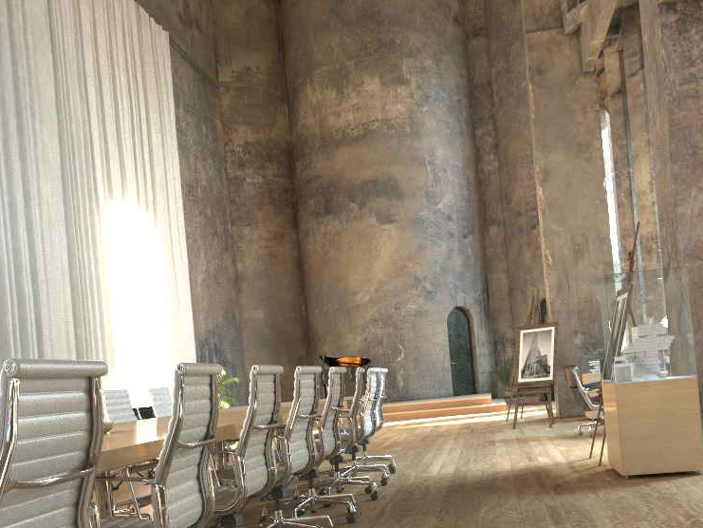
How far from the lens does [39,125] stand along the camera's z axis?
1262 centimetres

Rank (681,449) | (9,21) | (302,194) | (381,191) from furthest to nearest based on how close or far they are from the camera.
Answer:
(302,194) → (381,191) → (9,21) → (681,449)

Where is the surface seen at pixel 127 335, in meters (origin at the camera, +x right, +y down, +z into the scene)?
(-3.85, 1.23, 14.36)

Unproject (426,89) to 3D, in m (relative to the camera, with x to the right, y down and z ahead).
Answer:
(1.90, -4.34, 21.93)

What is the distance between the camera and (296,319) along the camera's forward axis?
22.8 meters

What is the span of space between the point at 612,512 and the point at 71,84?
11711 millimetres

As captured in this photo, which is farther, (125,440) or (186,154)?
(186,154)

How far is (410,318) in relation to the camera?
2090cm

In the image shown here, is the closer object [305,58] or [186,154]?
[186,154]

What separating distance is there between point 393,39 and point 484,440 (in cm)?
1364

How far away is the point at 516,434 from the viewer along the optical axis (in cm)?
1123

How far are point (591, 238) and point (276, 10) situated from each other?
1354 centimetres

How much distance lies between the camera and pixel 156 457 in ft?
9.72

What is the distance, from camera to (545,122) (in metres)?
14.4

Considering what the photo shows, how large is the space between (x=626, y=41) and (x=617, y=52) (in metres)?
1.77

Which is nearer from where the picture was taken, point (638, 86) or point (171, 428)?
point (171, 428)

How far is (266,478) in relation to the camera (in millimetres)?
3929

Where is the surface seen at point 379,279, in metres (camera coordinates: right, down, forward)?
(0.69, 0.41, 21.11)

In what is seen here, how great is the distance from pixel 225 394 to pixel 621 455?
14.7 meters

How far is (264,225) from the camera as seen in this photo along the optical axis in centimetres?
2255

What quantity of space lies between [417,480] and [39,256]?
23.8 ft

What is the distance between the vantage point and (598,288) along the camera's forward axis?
30.5m

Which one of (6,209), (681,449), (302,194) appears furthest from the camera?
(302,194)
